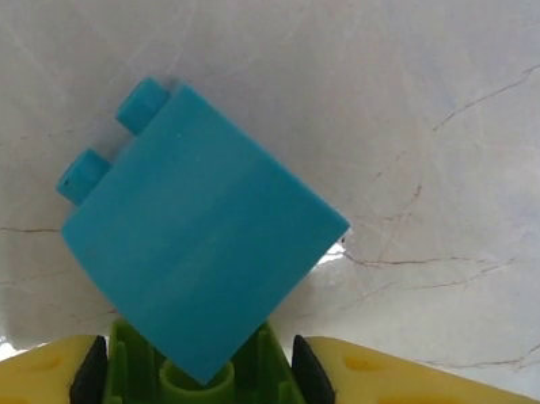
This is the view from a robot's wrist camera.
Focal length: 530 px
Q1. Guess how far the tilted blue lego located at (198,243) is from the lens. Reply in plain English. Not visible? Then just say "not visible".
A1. That's 75 mm.

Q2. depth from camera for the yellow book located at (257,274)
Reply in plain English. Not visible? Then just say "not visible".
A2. not visible

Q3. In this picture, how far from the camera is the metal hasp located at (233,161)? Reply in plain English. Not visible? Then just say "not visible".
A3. not visible

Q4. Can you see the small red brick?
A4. No

